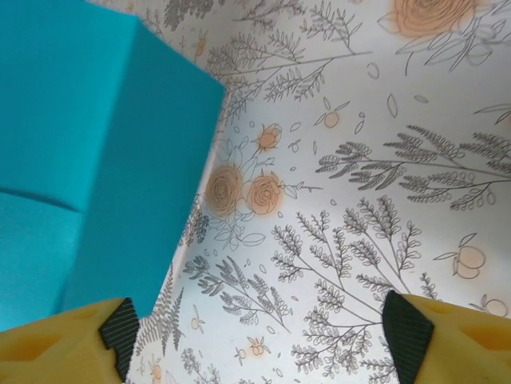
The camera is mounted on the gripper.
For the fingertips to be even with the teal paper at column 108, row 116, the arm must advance 9 cm.
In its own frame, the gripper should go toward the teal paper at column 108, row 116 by 8 cm left and 4 cm up.
